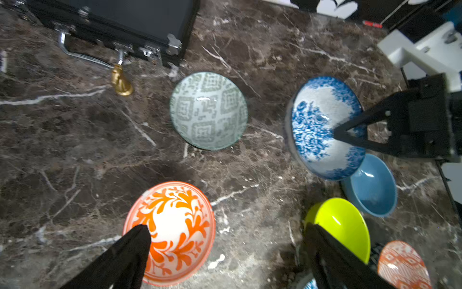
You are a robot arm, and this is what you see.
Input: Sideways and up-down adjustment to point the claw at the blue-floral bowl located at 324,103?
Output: Roughly 5.2 inches to the right and 1.2 inches up.
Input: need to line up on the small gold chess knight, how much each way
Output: Move 6.9 inches to the left and 1.6 inches up to align with the small gold chess knight.
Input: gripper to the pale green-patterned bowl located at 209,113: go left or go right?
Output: For the pale green-patterned bowl located at 209,113, it's left.
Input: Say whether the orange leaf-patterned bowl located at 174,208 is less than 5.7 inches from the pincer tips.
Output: no
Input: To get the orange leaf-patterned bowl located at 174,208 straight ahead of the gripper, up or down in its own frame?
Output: In the gripper's frame, pointing straight at the orange leaf-patterned bowl located at 174,208 requires the gripper to move down.
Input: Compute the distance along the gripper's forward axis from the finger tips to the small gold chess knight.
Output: Around 8.7 inches forward.
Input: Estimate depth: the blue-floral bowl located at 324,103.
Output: Roughly 8.6 inches from the viewpoint.
